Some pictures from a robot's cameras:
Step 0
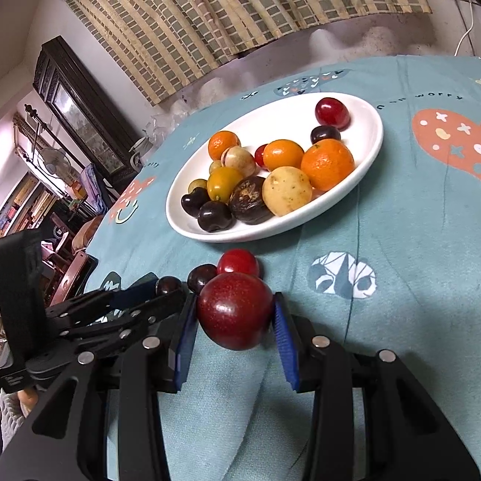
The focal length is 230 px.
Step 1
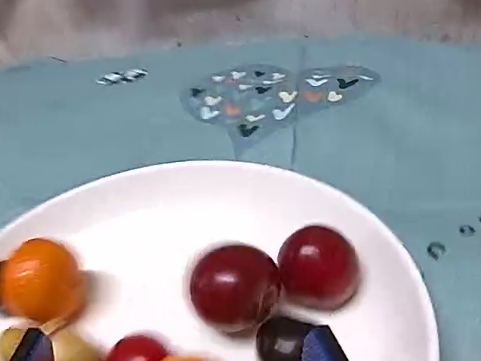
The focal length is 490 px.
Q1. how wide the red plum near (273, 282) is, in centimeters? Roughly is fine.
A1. 4 centimeters

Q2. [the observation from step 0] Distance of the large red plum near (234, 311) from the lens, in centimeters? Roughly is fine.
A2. 10 centimeters

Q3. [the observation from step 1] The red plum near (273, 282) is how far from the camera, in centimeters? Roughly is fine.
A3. 21 centimeters

